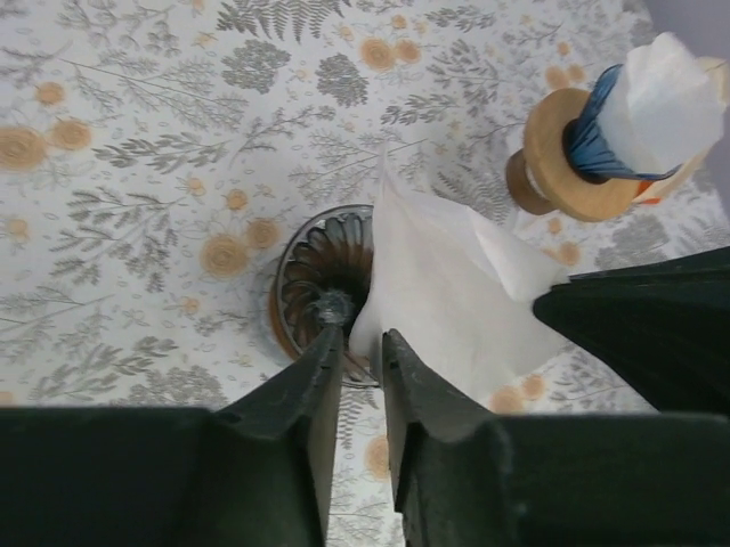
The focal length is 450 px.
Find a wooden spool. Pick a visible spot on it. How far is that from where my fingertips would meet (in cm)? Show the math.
Where the fingertips would meet: pixel (360, 335), depth ≈ 14.9 cm
Wooden spool: pixel (541, 162), depth ≈ 35.8 cm
Forward = object depth - fingertip depth = 35.8 - 14.9 = 20.9 cm
Right of the fingertips ≈ 14.3 cm
Down from the fingertips ≈ -11.3 cm
Total distance = sqrt(forward^2 + right^2 + down^2) = sqrt(20.9^2 + 14.3^2 + (-11.3)^2) = 27.7 cm
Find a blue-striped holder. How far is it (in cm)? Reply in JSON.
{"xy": [594, 160], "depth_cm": 34.5}
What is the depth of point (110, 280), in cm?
36.2
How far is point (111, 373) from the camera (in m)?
0.350
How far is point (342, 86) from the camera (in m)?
0.474
